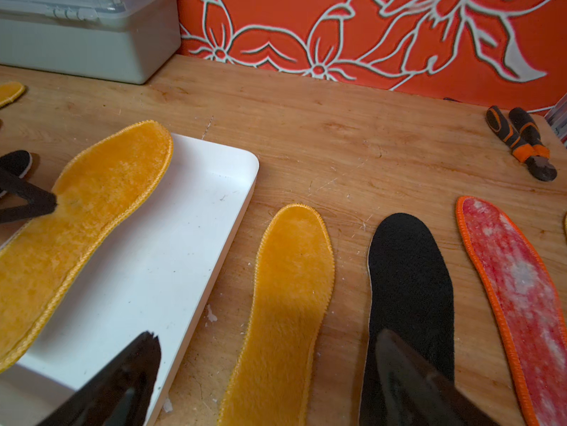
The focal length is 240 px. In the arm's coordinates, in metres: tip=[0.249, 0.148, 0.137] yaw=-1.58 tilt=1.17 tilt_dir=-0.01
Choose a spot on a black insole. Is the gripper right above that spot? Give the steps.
Black insole: at (413, 308)
Going straight down, the gripper lands at: (263, 384)
Error right in the image: about 0.139 m
Error up in the image: about 0.056 m
Image right, in the arm's axes = (cos(yaw), sin(yaw)) = (cos(-1.58), sin(-1.58)) = (-0.009, -1.000)
Image up, in the arm's axes = (-sin(yaw), cos(yaw)) = (1.000, -0.009)
Move = error right * image right + error up * image up = 0.139 * (-0.009, -1.000) + 0.056 * (1.000, -0.009) = (0.055, -0.140) m
New position = tip + move = (0.249, 0.148) + (0.055, -0.140) = (0.304, 0.008) m
Length of the move = sqrt(0.055^2 + (-0.140)^2) = 0.150 m
Lined up (within 0.02 m)? 0.150 >= 0.02, so no
